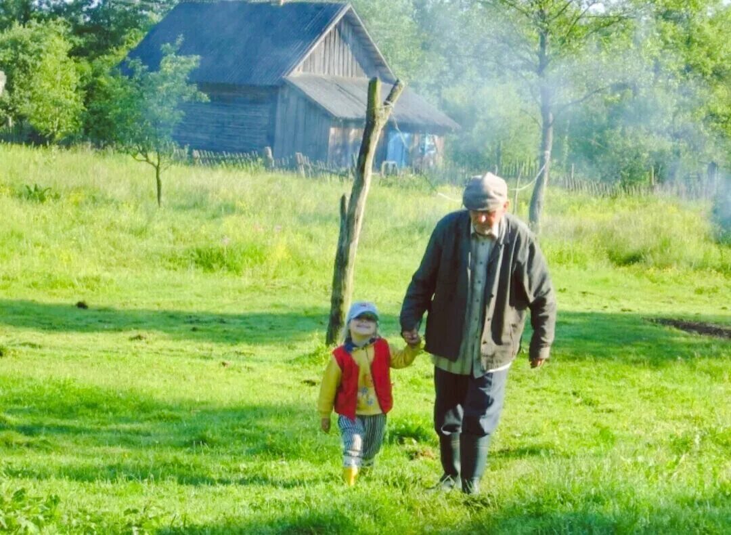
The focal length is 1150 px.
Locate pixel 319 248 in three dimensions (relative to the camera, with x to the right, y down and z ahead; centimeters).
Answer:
(-82, -35, 2062)

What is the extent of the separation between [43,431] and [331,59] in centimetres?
3954

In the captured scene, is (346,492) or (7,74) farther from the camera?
(7,74)

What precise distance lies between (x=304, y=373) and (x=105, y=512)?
6.52 m

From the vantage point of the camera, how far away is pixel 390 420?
31.0 feet

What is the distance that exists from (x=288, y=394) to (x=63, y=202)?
42.9 ft

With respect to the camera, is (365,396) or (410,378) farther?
(410,378)

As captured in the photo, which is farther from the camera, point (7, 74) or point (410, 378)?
point (7, 74)

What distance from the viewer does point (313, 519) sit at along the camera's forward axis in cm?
580

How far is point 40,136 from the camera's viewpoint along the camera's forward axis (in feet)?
158

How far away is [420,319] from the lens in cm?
691

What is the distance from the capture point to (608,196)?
34.5 m

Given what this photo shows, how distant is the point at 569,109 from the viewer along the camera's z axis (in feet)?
148

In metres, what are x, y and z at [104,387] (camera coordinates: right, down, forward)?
(-2.39, 1.10, 10.50)

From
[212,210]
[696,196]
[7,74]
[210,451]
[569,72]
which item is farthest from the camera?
[7,74]

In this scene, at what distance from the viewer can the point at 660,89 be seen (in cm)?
3225

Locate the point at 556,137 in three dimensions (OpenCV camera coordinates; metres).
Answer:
(8.10, -5.54, 48.84)

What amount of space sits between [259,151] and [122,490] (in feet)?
128

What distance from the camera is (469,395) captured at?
267 inches

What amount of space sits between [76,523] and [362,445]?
2189mm

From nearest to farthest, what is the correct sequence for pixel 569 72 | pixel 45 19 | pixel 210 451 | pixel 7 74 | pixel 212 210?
1. pixel 210 451
2. pixel 212 210
3. pixel 569 72
4. pixel 7 74
5. pixel 45 19

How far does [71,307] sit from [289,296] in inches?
136

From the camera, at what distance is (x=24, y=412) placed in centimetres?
950
